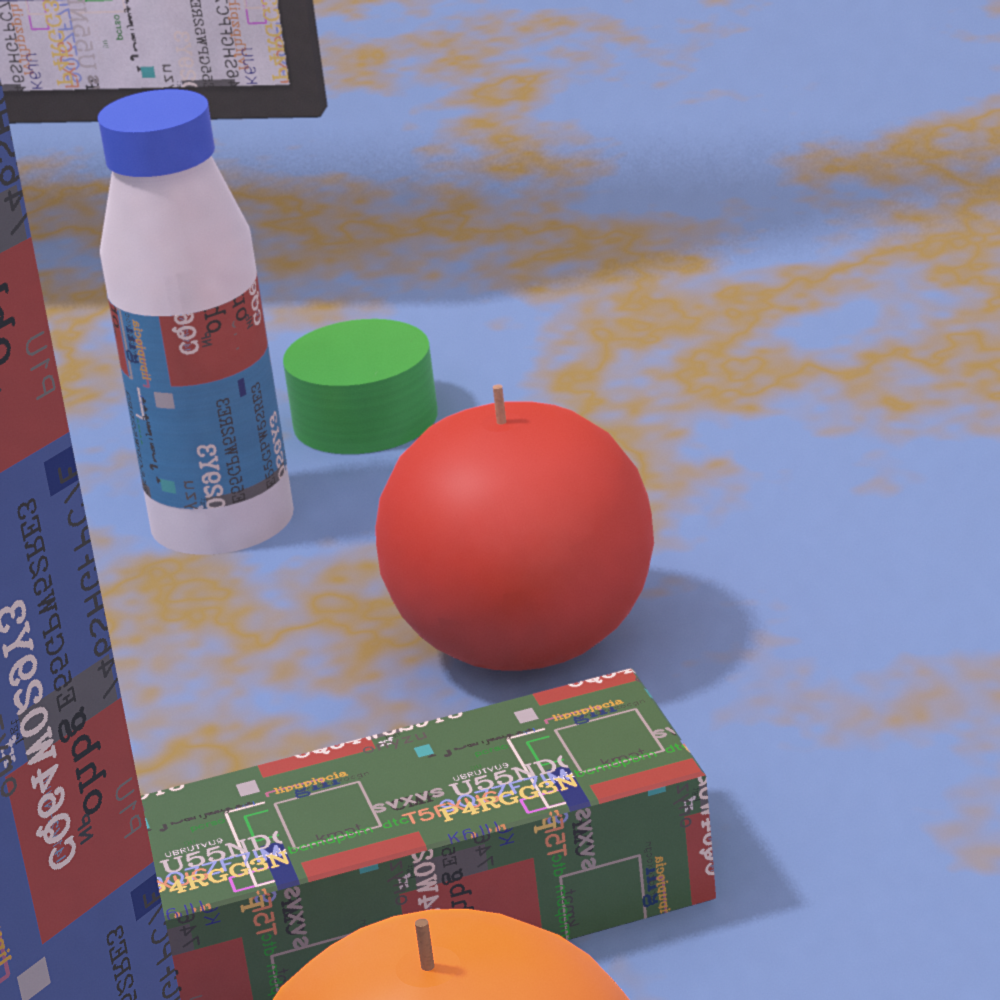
Operator: How far does the cap seen at (360, 386) lie from the point of view of this shot (centimetres)? Round it.
Robot: 88 centimeters
Operator: Camera distance of the spot at pixel (577, 883) (centimetres)? Round it.
Robot: 67 centimeters
Operator: Along the viewing direction, how far away is the bottle seen at (190, 330) (centimetres)? Round it.
Robot: 81 centimeters
Operator: how far away is the bottle seen at (190, 330) from the cap seen at (360, 386)
Use centimetres. Round it.
Robot: 8 centimeters
Operator: Is the spot at pixel (762, 290) nearer than 50 centimeters to the camera or not?
Robot: No
Operator: distance from camera to the spot at pixel (87, 254) (centimetres)? Round it.
Robot: 104 centimeters
Operator: At what distance from the camera does the spot at pixel (623, 498) appear (centimetres)? Round it.
Robot: 75 centimeters
Operator: What's the distance from my viewpoint to the spot at pixel (295, 875) (centimetres)? Round it.
Robot: 65 centimeters
